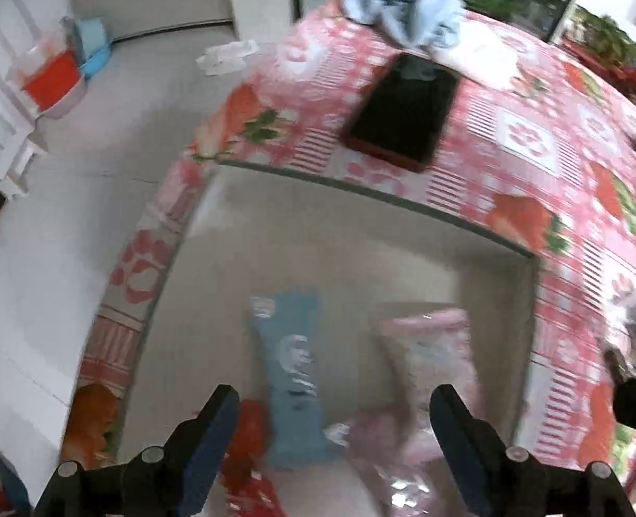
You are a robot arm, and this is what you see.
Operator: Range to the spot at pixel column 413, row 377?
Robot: 5.8 in
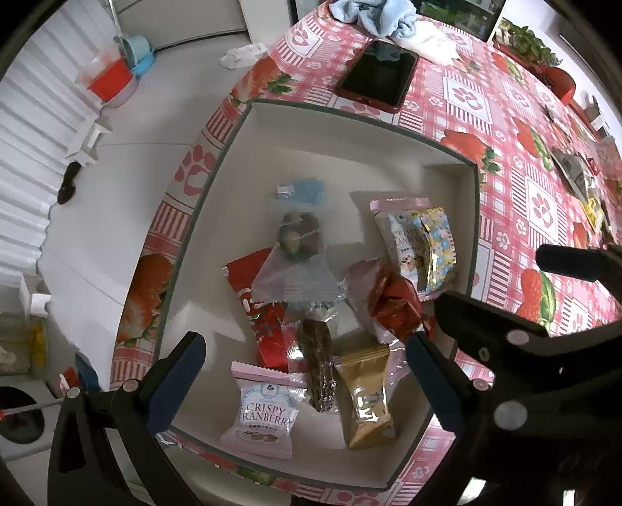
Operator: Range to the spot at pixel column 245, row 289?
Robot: 6.4 in
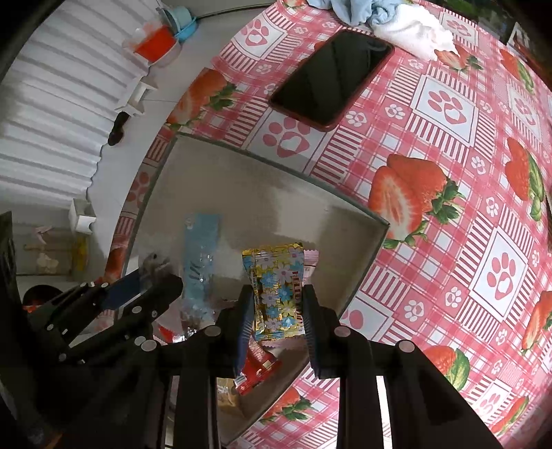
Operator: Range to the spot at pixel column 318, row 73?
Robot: 6.5 in
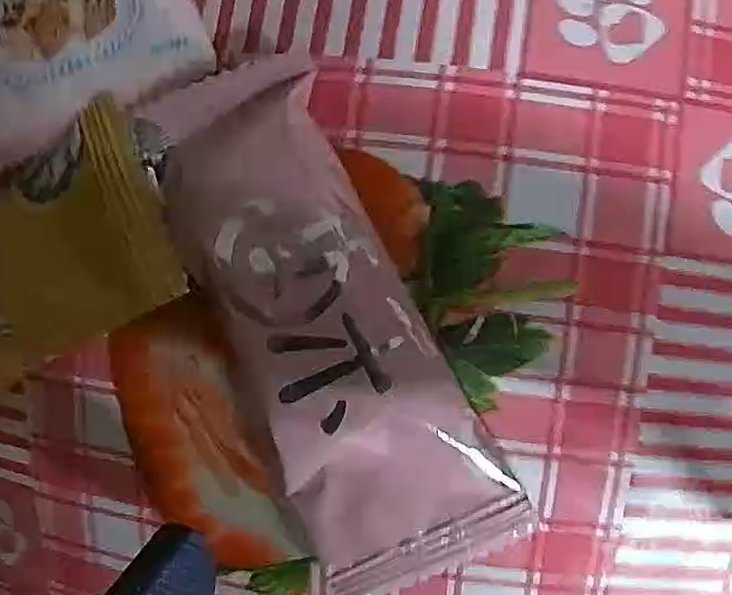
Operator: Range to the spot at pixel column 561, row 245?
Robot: 5.2 in
